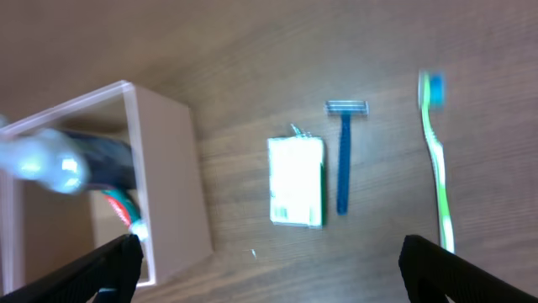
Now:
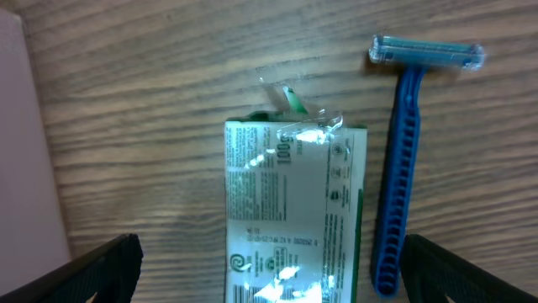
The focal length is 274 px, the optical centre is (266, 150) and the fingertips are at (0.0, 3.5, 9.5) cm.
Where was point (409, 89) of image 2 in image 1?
[346, 123]
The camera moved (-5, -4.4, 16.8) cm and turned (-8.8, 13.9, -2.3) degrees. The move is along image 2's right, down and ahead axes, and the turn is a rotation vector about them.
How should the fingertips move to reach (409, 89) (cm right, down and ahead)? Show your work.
Same point in image 1: (346, 123)
Lens distortion: small
Corrected for the turn = (346, 123) rotated by (8.8, -13.9, 2.3) degrees = (280, 83)
Shift in x = 280 − 409 = -129 px
Pixels from centre = 280 − 266 = 14 px
Depth = (focal length × move right − pixels from centre × move ahead) / shift = (274 × (-5) − 14 × 16.8) / (-129) = (-1370 − 235.2) / (-129) = -1605.2 / (-129) = 12.4 cm
Right of the camera = (x − centre x) × depth / focal length = (409 − 266) × 12.4 / 274 = 6.5 cm
Down from the camera = (y − centre y) × depth / focal length = (89 − 150) × 12.4 / 274 = -2.8 cm
From the fingertips = (right, down, depth) − fingertips = (6.5, -2.8, 12.4) − (0.0, 3.5, 9.5) = (6.5, -6.3, 2.9) cm
Between the fingers? no
